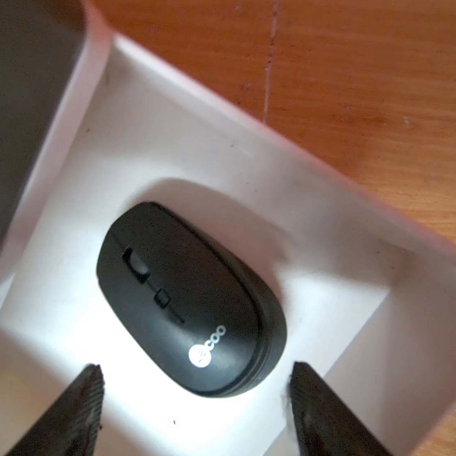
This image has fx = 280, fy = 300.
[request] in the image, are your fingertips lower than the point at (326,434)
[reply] No.
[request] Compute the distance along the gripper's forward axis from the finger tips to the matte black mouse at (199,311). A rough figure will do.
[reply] Roughly 26 mm.
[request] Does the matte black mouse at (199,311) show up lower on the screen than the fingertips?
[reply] No.
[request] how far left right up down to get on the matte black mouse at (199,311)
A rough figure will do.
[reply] Left: 1 mm, up: 6 mm.
